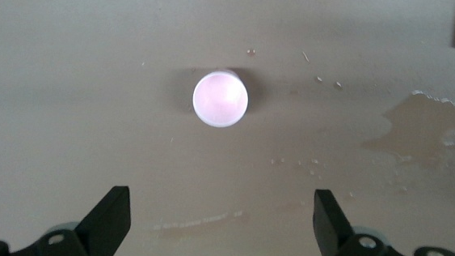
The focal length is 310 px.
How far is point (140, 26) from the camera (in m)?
0.49
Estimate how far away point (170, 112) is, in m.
0.53
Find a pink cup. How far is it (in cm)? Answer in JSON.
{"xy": [221, 98], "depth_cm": 44.8}
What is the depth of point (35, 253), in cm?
10.0
